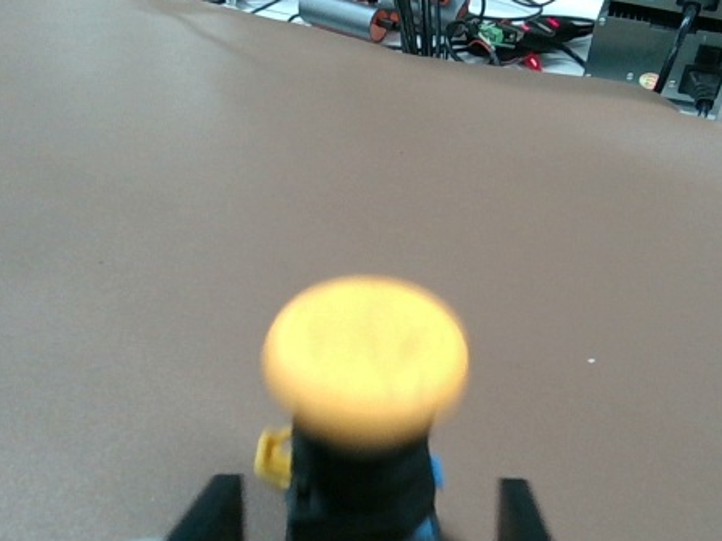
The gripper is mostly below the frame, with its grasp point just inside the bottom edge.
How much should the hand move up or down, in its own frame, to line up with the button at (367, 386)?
Up by 5.1 cm
